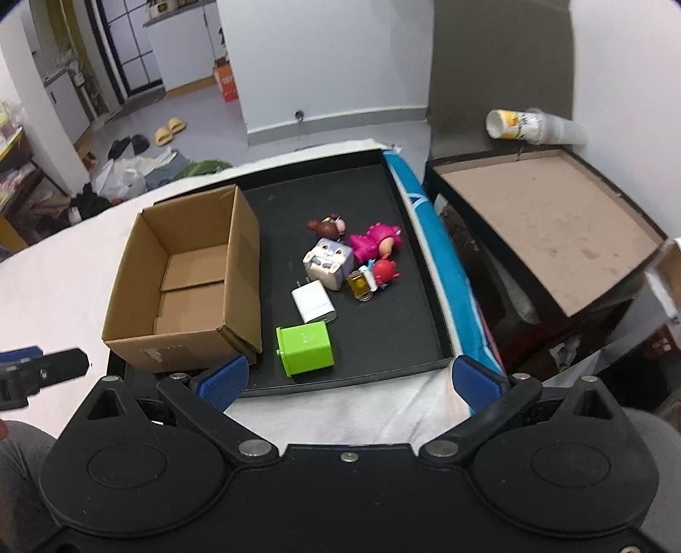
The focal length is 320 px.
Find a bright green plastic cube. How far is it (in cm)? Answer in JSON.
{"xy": [304, 348], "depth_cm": 29.5}
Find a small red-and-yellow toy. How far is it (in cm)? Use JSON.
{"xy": [379, 275], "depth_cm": 36.6}
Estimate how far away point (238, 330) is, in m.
0.280
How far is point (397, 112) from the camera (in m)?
1.432
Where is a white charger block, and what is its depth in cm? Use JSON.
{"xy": [314, 301], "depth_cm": 35.7}
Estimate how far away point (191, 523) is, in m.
0.034
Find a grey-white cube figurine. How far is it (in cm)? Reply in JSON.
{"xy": [329, 263], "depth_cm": 35.9}
